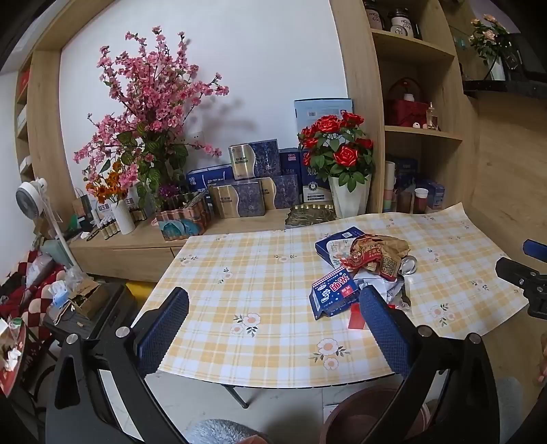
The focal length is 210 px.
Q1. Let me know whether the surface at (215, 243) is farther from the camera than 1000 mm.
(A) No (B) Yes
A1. (A) No

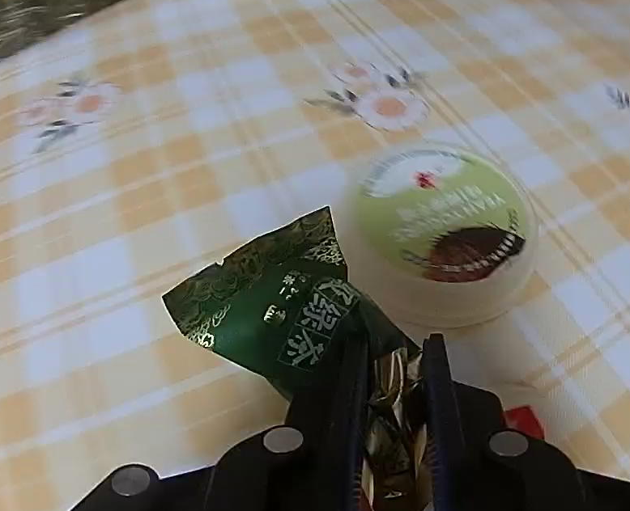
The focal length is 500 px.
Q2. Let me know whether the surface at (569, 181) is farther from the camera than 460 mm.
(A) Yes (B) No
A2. (B) No

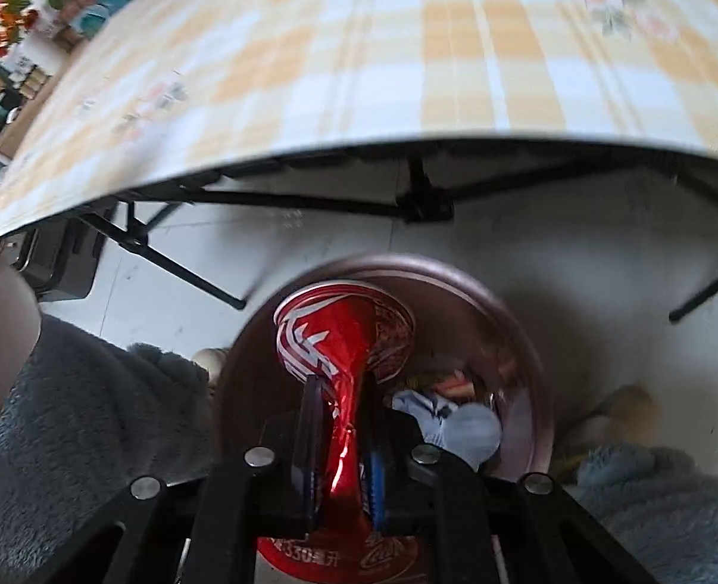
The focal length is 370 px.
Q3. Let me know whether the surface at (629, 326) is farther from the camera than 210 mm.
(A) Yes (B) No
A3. (A) Yes

